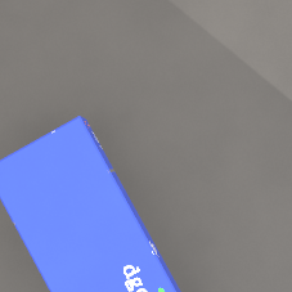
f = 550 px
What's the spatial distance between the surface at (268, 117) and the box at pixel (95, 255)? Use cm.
About 9.5 centimeters apart.
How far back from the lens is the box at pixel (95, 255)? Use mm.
Depth: 222 millimeters.
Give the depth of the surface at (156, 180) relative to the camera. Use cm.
Maybe 24.3 centimeters.
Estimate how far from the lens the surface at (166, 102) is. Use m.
Around 0.244 meters.
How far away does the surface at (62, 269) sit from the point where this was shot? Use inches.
I'd say 8.8 inches.
